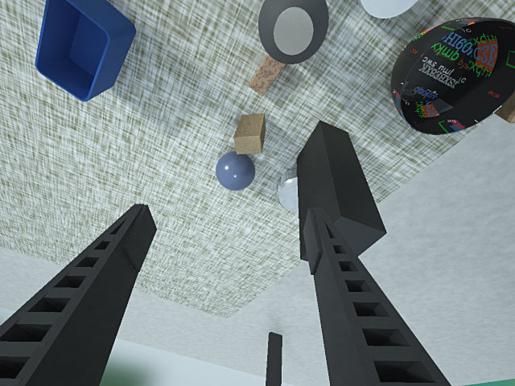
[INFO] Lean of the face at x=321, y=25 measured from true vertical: 34 deg
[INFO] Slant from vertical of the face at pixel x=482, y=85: 10 deg
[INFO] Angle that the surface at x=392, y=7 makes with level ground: 0 deg
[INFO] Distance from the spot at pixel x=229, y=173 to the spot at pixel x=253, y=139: 7.7 cm
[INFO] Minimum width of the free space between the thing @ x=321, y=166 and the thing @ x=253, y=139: 6.8 cm
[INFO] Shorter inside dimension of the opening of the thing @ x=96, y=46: 6.0 cm
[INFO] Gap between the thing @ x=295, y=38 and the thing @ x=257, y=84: 0.7 cm
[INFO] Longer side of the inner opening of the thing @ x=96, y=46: 10.1 cm
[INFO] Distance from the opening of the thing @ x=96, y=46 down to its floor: 5.8 cm
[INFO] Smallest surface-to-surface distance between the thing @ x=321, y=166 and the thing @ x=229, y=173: 6.8 cm
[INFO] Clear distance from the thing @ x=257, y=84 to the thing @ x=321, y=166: 9.2 cm
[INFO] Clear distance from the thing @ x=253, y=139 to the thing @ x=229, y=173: 2.5 cm
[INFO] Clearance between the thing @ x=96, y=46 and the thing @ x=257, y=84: 15.8 cm
